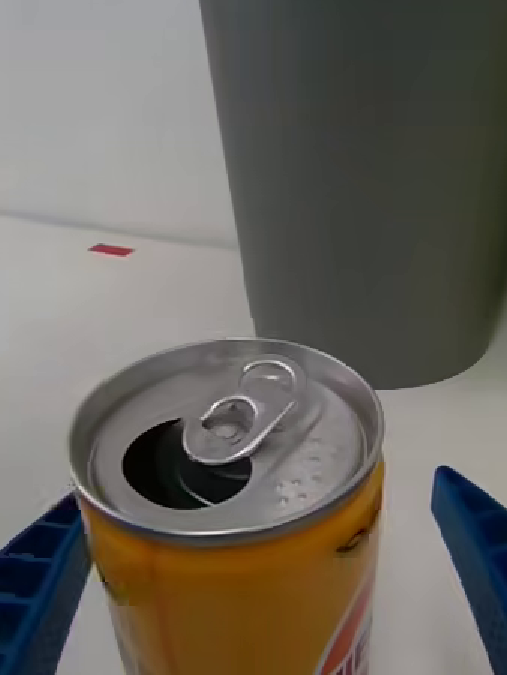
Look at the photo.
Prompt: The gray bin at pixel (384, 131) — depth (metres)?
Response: About 0.254 metres.

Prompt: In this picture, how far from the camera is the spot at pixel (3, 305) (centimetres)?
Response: About 46.4 centimetres.

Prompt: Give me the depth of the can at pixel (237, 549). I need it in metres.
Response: About 0.077 metres.

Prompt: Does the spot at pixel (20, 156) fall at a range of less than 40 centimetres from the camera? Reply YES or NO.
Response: NO.

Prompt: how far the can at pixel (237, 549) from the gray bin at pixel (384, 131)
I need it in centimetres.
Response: About 22.1 centimetres.

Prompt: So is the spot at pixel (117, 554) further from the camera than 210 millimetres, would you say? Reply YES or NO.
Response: NO.

